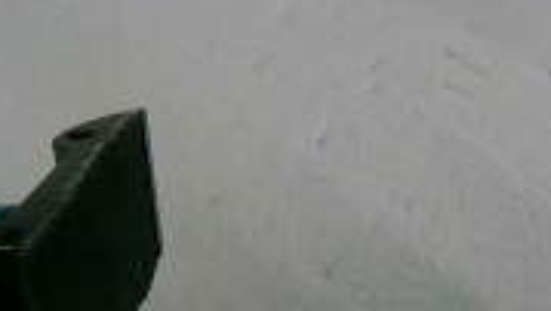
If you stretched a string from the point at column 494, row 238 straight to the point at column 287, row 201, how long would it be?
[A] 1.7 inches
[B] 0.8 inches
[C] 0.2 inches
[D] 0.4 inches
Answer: A
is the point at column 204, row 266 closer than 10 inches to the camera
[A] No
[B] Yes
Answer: B
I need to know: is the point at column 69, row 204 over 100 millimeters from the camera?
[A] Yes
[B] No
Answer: B
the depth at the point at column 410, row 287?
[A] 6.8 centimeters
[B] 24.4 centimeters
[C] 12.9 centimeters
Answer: C
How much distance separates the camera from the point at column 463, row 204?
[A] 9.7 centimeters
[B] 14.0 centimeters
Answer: B
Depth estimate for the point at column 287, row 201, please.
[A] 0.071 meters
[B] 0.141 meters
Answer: B
